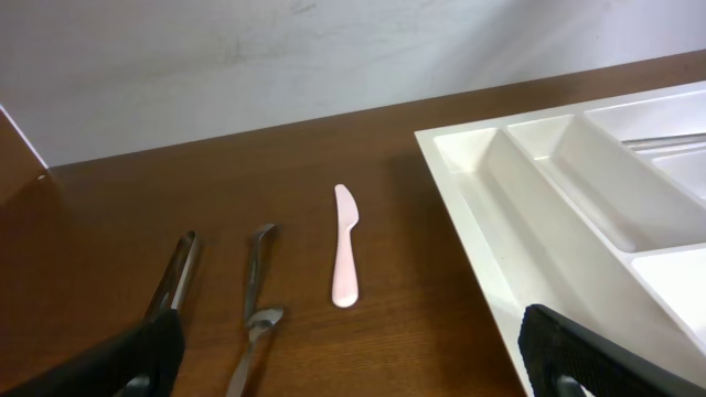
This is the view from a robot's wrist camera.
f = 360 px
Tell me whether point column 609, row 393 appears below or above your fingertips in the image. below
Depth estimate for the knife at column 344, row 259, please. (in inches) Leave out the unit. 13.1
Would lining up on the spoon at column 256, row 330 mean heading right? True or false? false
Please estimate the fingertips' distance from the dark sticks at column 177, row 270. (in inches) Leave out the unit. 12.4
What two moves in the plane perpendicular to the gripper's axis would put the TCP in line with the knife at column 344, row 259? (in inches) 0.4 left and 4.9 down
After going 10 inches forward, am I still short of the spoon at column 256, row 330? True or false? false
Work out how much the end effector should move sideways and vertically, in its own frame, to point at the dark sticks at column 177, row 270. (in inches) 6.9 left and 5.8 down
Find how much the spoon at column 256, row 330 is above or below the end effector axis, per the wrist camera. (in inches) 5.8 down
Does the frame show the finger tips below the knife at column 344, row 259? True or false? true
